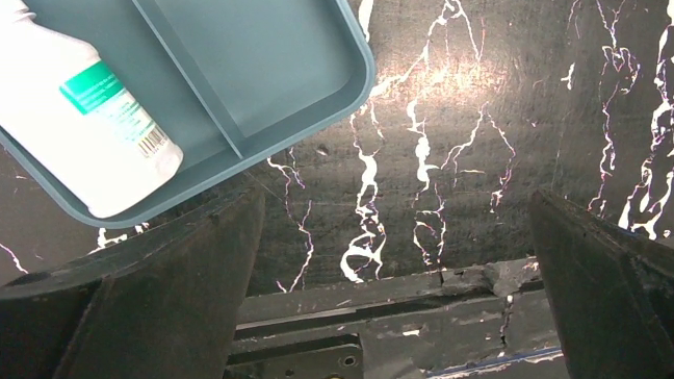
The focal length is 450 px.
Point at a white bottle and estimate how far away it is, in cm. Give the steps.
Location: (50, 92)
Edges: (13, 138), (95, 49)
Size in pixels = sqrt((95 - 13)^2 + (138 - 49)^2) = 121 px
True size: about 4.6 cm
Distance = focal length * true size / size in pixels = 450 * 4.6 / 121 = 17.1 cm
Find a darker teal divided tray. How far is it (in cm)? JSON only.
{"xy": [258, 71], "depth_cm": 22.5}
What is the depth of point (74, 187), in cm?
18.6
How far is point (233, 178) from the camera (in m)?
0.244
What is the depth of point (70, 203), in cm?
19.9
